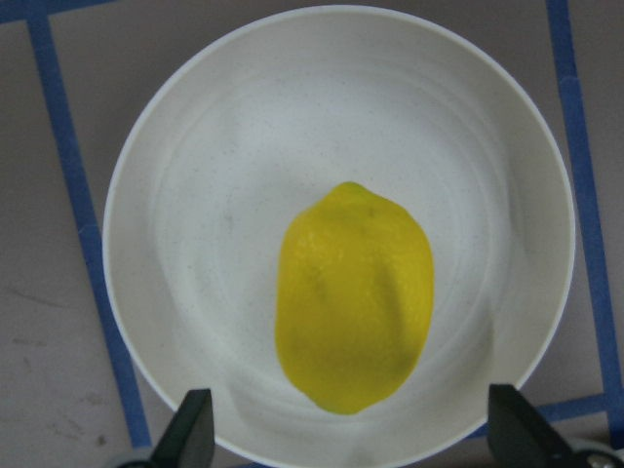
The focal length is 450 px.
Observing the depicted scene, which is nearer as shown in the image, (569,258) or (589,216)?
(569,258)

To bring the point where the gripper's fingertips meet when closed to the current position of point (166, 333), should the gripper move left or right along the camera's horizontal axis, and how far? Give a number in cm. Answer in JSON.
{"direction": "left", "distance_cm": 7.8}

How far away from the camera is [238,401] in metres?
0.210

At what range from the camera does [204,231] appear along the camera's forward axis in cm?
20.9

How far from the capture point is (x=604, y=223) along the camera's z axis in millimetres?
218

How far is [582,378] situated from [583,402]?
0.041 feet

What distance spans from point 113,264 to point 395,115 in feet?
0.453

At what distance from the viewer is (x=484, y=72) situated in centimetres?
18.6

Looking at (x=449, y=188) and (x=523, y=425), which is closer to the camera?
(x=523, y=425)

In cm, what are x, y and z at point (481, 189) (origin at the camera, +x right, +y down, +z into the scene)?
(7.7, -2.0, 20.9)

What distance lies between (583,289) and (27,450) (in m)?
0.287

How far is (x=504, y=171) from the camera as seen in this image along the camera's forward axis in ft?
0.667

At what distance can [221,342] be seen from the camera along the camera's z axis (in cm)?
21.4

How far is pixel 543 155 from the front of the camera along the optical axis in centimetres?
19.1

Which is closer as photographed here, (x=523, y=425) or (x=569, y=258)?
(x=523, y=425)

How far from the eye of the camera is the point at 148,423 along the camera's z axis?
0.736 ft

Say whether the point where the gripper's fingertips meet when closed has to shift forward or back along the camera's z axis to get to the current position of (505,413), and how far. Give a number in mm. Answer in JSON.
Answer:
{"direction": "back", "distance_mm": 29}

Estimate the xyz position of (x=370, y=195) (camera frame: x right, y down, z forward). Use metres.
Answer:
(0.021, -0.014, 0.167)

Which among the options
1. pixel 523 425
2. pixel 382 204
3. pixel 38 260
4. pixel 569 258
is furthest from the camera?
pixel 38 260

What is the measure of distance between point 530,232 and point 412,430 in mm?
105

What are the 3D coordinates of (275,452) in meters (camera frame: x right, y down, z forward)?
(-0.017, 0.098, 0.202)

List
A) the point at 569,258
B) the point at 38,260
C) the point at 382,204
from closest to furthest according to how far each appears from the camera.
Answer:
the point at 382,204 → the point at 569,258 → the point at 38,260

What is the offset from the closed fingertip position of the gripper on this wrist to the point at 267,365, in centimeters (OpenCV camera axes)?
(-3.4, 0.5, 5.7)

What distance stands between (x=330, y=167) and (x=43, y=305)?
0.497 ft

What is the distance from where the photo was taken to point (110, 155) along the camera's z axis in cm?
20.9

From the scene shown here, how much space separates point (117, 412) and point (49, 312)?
59mm

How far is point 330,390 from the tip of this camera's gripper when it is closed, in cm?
0.7
